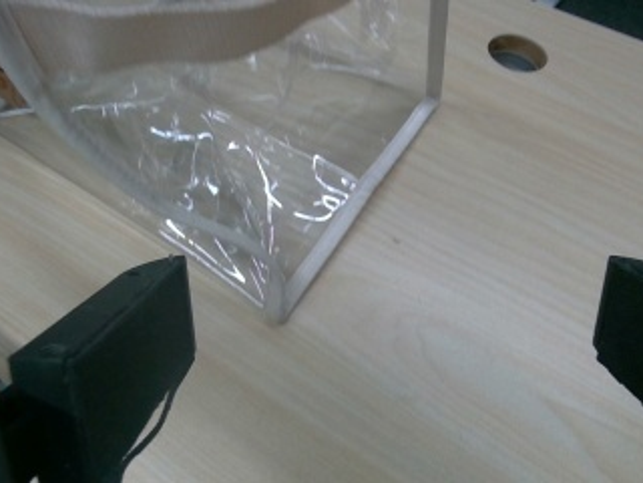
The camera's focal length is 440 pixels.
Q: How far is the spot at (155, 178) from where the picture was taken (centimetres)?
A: 27.9
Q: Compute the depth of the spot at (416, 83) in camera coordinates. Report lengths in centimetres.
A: 32.9
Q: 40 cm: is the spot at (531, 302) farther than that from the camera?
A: no
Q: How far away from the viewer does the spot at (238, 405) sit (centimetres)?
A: 21.0
